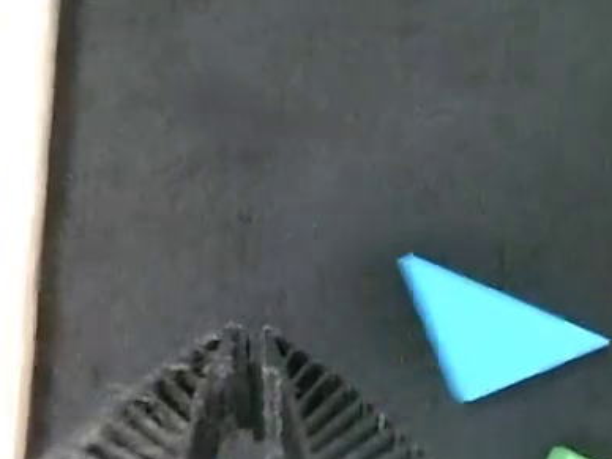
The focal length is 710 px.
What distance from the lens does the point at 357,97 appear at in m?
0.160

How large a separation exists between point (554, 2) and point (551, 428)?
96 millimetres

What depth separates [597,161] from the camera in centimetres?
16.3

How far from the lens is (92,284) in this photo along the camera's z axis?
0.156 metres

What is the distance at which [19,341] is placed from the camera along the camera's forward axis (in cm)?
15.2

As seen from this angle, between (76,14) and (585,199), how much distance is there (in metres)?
0.119

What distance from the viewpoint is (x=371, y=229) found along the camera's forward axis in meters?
0.160

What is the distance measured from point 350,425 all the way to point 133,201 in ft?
0.253

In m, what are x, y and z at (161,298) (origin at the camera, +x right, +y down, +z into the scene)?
(-0.032, 0.015, 0.157)

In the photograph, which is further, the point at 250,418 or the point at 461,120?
the point at 461,120

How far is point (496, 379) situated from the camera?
15.4 centimetres

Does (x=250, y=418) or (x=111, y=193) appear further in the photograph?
(x=111, y=193)

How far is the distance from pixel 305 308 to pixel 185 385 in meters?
0.051

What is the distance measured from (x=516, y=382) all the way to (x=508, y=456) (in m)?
0.017

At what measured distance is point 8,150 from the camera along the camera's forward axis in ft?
0.499

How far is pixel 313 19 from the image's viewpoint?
15.9cm

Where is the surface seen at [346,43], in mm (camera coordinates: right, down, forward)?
(9, -41, 159)

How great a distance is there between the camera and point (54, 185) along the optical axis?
15.6 cm

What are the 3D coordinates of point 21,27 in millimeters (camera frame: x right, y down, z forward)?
(-60, -42, 152)

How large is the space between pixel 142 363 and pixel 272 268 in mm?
35

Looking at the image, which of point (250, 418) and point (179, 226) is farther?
point (179, 226)
